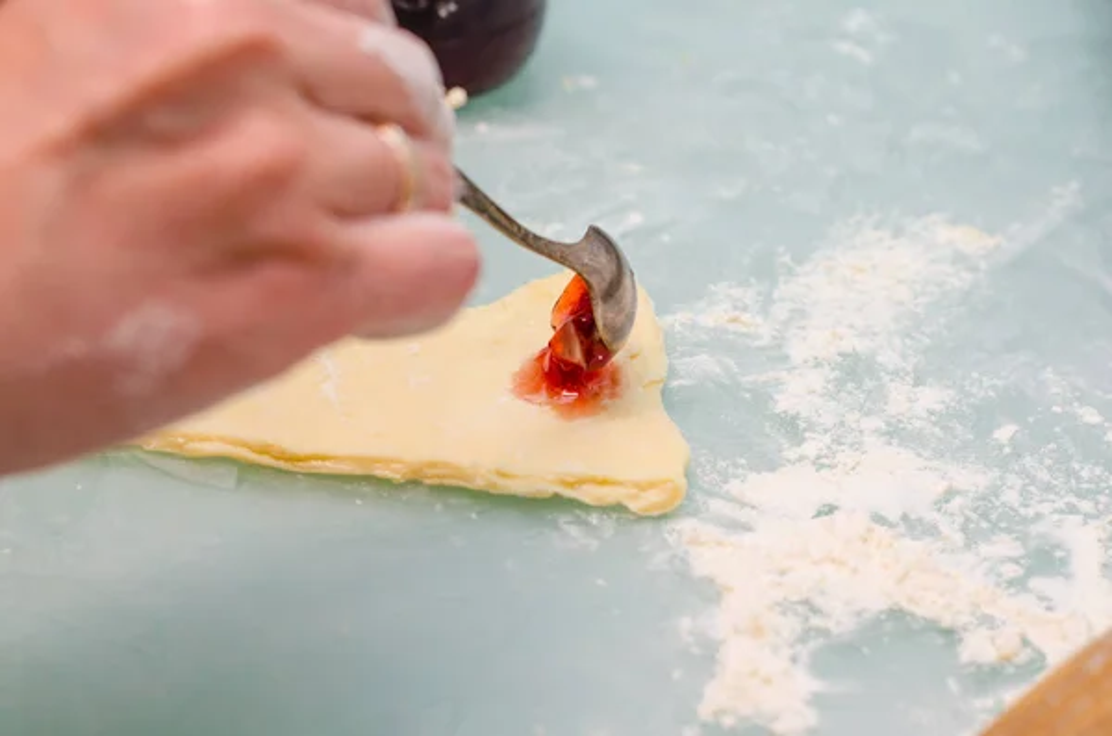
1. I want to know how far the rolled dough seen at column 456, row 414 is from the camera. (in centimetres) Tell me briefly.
44.1 cm.
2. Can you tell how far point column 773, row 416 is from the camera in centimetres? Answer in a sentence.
It's about 45.1 cm away.
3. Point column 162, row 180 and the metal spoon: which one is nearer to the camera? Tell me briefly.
Point column 162, row 180, by the look of it.
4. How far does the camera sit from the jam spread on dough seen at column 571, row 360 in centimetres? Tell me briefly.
Depth: 44.4 cm.
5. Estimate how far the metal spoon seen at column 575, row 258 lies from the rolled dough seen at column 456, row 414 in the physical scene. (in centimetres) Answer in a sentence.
I get 5.0 cm.
